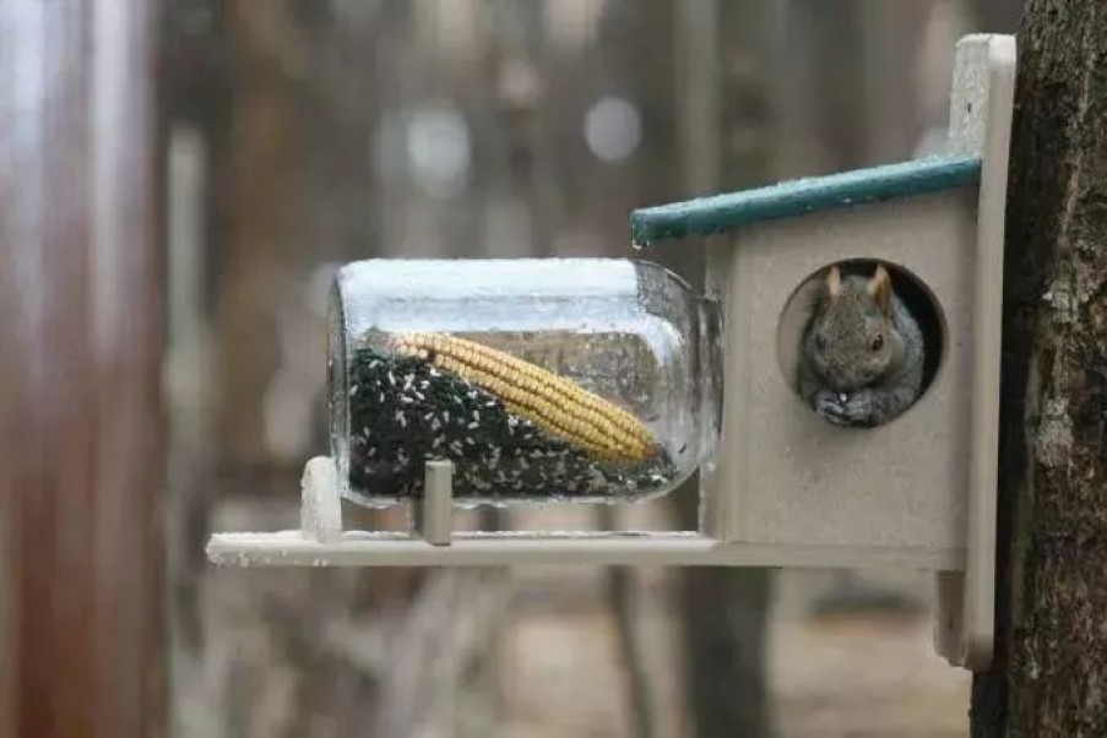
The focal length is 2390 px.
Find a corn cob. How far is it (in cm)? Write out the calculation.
Pixel: (536, 395)
Endpoints: (394, 336), (654, 451)
Apparent span = √((654 − 394)² + (451 − 336)²) = 284 px
Actual span ≈ 18.0 cm
Depth = focal length × actual span ÷ apparent span = 2390 × 18.0 ÷ 284 = 151.5 cm
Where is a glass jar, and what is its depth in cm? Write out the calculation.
Pixel: (519, 376)
Endpoints: (327, 373), (717, 380)
Apparent span = √((717 − 327)² + (380 − 373)²) = 390 px
Actual span ≈ 25.0 cm
Depth = focal length × actual span ÷ apparent span = 2390 × 25.0 ÷ 390 = 153.2 cm
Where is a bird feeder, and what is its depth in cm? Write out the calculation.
Pixel: (685, 385)
Endpoints: (213, 538), (998, 324)
Apparent span = √((998 − 213)² + (538 − 324)²) = 814 px
Actual span ≈ 52.1 cm
Depth = focal length × actual span ÷ apparent span = 2390 × 52.1 ÷ 814 = 153.0 cm
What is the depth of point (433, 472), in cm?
149.5
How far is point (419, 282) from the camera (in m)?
1.557
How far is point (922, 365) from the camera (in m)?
1.551
